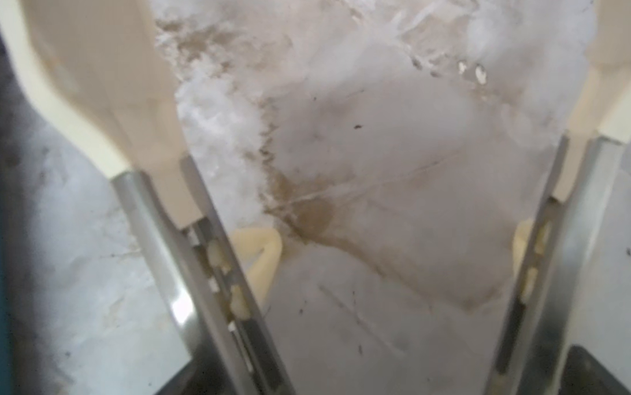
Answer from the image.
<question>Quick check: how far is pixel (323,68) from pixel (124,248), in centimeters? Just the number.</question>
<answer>7.5</answer>
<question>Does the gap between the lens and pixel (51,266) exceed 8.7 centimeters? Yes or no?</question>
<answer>Yes.</answer>
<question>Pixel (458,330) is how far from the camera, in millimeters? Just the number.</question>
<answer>109</answer>
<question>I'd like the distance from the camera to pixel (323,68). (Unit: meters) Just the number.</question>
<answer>0.115</answer>
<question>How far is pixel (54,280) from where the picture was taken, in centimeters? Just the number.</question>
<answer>13.1</answer>
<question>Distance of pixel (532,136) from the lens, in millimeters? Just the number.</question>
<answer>104</answer>
